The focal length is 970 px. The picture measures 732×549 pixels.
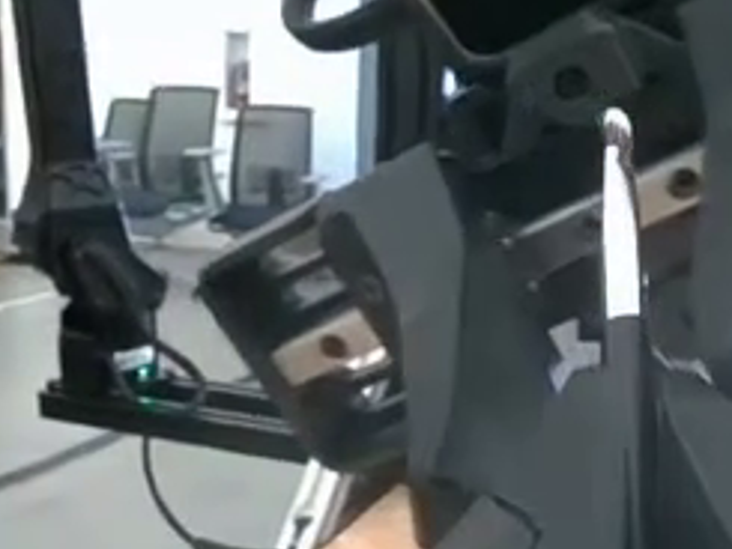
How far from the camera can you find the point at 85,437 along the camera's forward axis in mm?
2999

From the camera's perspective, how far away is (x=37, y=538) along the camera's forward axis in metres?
2.371

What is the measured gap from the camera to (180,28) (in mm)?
4565

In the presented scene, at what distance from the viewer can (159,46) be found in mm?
4559

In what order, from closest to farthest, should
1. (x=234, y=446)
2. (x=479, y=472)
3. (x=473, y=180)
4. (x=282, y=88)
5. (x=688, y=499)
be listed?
(x=688, y=499) < (x=479, y=472) < (x=473, y=180) < (x=234, y=446) < (x=282, y=88)

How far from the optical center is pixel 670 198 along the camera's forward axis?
157 mm

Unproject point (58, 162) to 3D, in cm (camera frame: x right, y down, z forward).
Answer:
(-19.9, -7.5, 68.5)

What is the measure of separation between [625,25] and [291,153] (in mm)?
4353

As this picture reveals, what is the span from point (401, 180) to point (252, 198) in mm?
4355

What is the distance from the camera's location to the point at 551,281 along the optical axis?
0.609ft

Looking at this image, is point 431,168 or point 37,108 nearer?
point 431,168

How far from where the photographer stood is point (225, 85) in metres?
4.676

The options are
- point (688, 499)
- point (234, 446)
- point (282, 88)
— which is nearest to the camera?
point (688, 499)

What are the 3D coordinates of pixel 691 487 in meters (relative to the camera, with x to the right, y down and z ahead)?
(0.026, 0.017, 0.076)

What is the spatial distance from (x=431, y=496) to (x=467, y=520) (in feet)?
0.189

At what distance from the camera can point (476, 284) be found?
0.521ft

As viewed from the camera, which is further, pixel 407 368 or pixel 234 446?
pixel 234 446

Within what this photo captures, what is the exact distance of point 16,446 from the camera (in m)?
2.905

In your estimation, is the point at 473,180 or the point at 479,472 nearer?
the point at 479,472

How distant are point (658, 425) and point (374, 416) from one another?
0.422 feet

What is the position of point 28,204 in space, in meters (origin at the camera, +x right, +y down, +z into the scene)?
(-0.219, -0.047, 0.689)

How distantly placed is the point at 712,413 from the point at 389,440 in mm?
132
